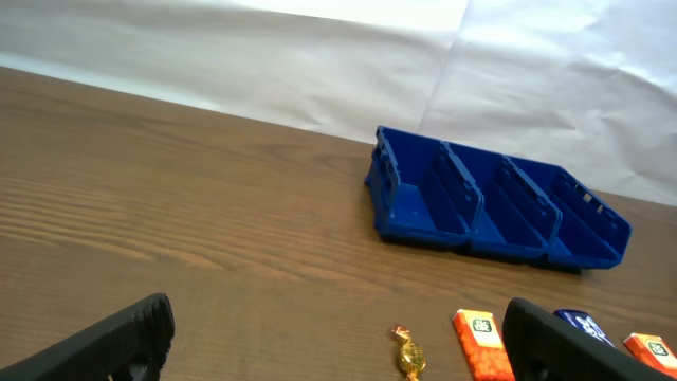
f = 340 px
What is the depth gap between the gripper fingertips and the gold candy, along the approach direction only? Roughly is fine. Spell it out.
eleven centimetres
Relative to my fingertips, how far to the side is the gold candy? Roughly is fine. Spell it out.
five centimetres to the right
